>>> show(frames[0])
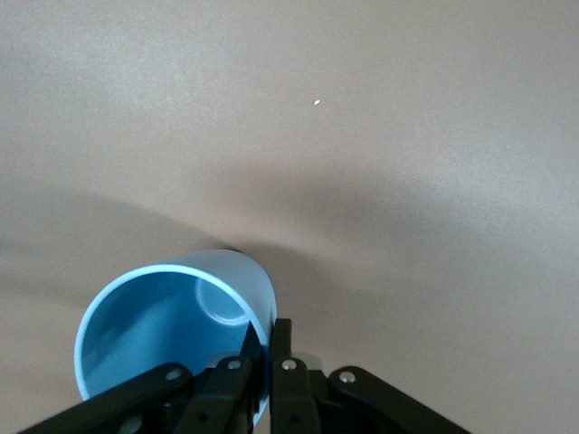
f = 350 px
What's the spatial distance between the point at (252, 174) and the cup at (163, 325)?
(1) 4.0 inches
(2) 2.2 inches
1
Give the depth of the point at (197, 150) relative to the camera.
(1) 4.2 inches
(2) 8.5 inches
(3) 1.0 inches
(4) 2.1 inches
2
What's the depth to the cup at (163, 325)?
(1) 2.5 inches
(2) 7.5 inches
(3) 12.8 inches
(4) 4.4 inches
2
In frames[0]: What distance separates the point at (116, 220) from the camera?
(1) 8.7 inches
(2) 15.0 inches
1
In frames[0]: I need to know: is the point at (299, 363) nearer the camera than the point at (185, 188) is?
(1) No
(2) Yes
2
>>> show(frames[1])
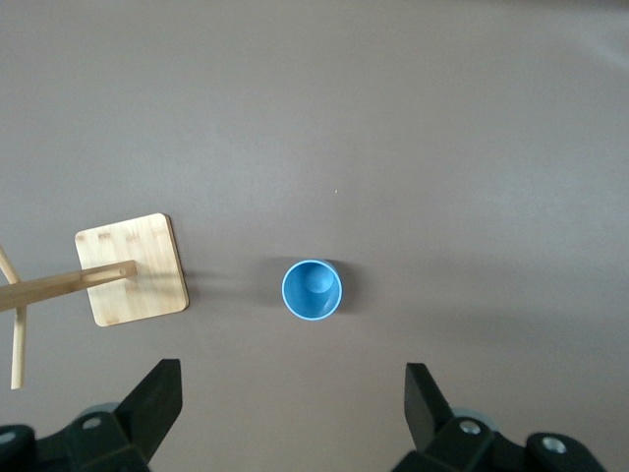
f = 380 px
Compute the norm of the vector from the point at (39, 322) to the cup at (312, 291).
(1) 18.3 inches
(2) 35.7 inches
1
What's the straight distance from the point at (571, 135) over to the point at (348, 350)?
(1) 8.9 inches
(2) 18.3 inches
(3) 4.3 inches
2
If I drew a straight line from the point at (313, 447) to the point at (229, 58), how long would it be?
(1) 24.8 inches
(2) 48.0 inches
1
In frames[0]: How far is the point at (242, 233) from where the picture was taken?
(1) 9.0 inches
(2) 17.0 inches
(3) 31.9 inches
1
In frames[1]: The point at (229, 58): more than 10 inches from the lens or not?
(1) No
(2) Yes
2
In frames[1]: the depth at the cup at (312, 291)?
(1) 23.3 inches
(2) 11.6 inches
1
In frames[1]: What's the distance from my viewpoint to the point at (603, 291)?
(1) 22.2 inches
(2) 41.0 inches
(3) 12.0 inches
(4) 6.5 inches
1
